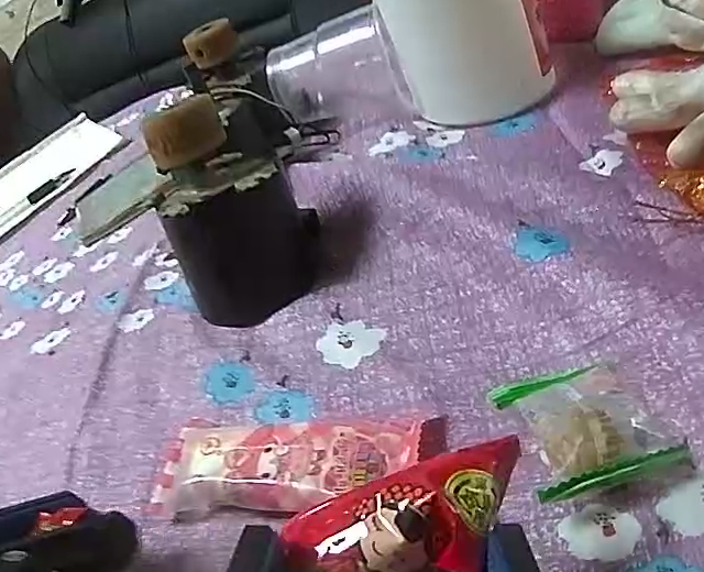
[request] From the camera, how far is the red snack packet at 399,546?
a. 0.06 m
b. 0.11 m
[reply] b.
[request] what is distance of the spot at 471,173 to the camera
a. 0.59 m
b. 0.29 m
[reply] b.
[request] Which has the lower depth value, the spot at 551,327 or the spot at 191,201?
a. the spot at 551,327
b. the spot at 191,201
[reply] a.
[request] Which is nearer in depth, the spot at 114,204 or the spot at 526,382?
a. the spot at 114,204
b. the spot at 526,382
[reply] b.
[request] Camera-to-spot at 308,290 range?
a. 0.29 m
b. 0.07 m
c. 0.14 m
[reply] a.
